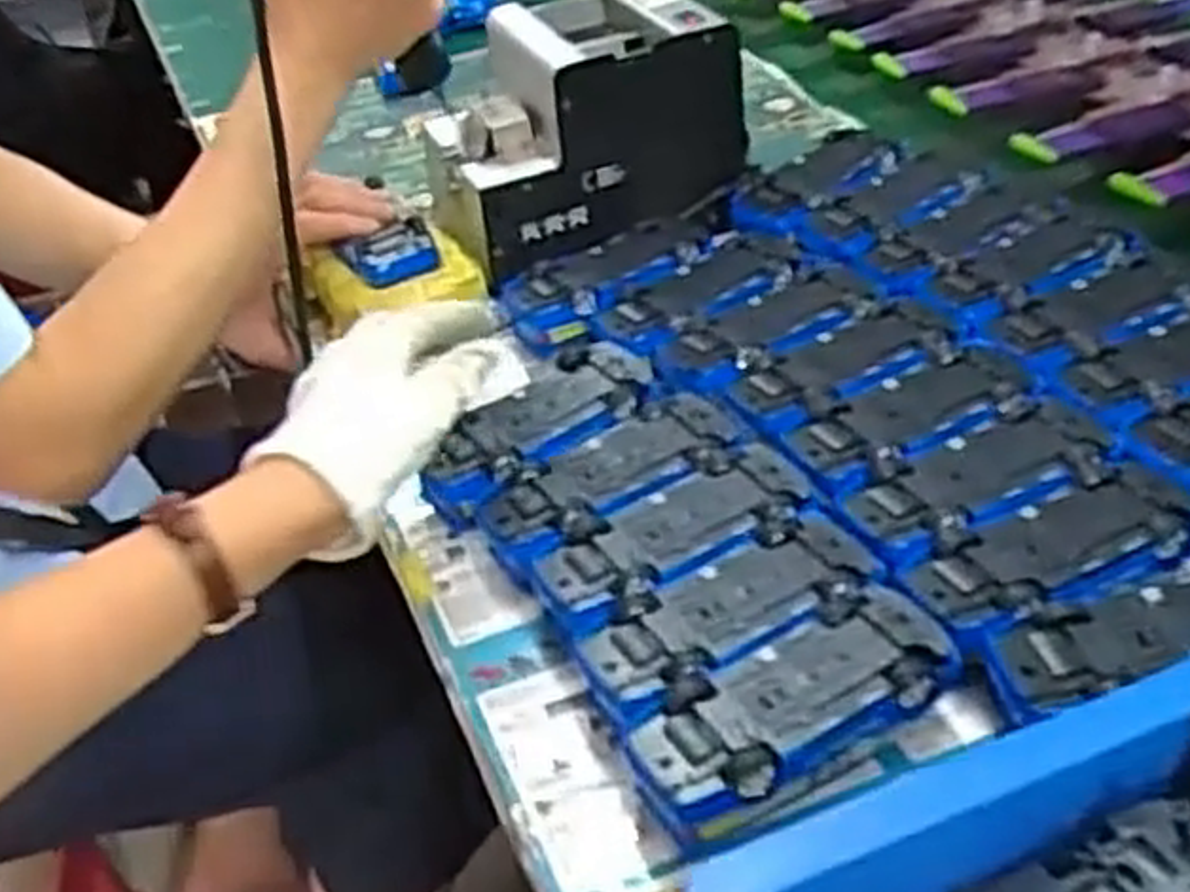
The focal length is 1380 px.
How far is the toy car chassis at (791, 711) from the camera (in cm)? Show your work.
Opposite edges: (646, 795), (937, 623)
Actual span ≈ 12.9 cm
Span in the image = √((937 − 646)² + (795 − 623)²) = 338 px
Depth = focal length × actual span ÷ span in the image = 1380 × 12.9 ÷ 338 = 52.7 cm
